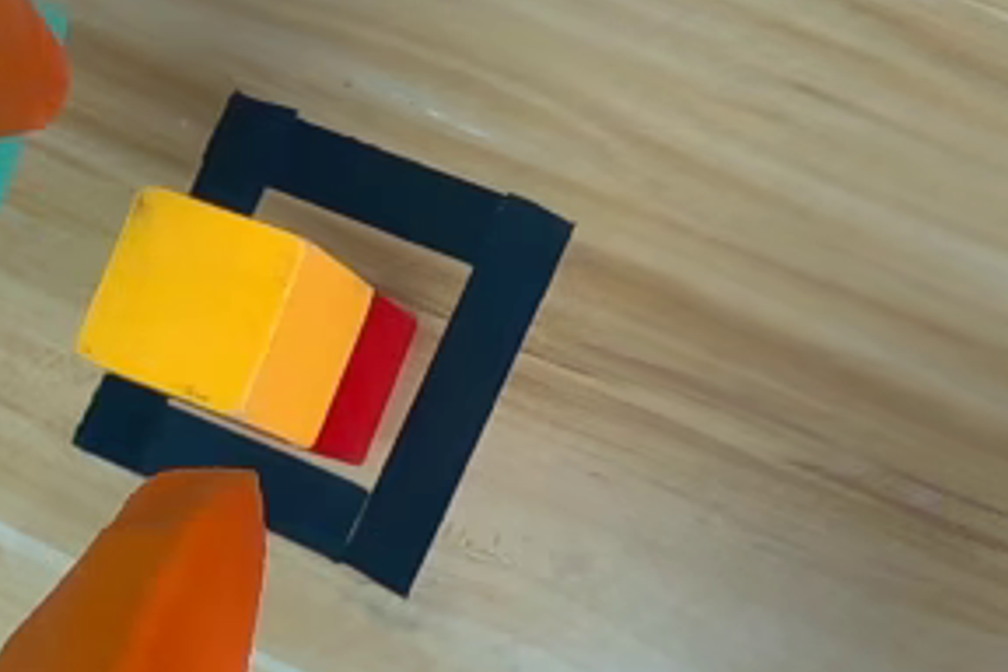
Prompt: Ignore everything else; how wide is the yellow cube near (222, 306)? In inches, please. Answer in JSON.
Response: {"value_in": 1.5}

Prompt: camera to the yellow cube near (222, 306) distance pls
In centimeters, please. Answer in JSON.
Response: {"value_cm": 27.0}

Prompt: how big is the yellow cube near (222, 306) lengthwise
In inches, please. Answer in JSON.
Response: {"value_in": 2.1}

